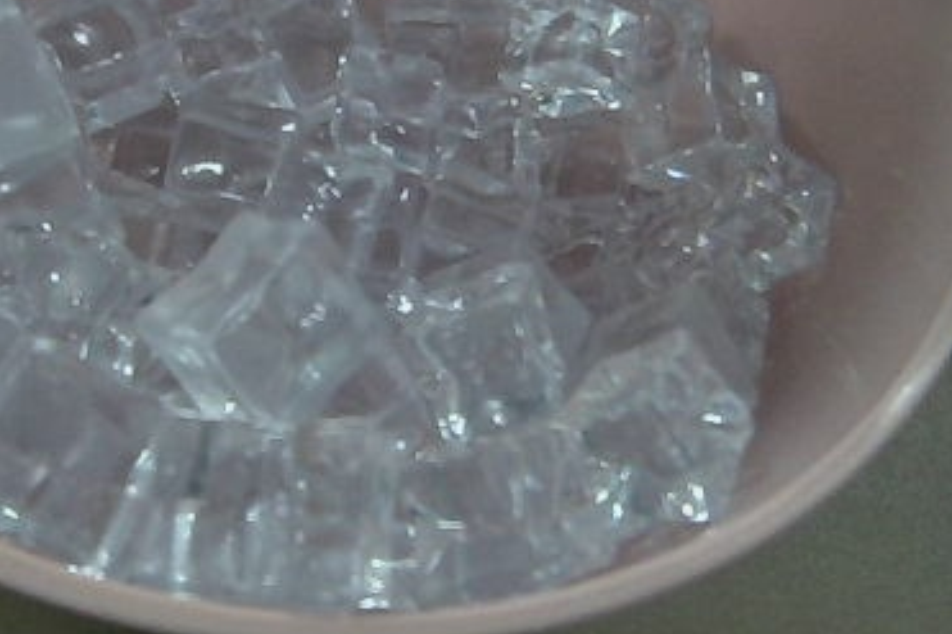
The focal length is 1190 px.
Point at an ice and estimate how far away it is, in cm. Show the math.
Pixel: (270, 322)
Edge pixels: (203, 261), (334, 392)
Size in the image = sqrt((334 - 203)**2 + (392 - 261)**2) = 185 px
Actual size ~ 2.6 cm
Depth = focal length * actual size / size in the image = 1190 * 2.6 / 185 = 16.7 cm
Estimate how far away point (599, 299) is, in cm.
19.0
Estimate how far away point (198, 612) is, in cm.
12.1
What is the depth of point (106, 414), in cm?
14.4
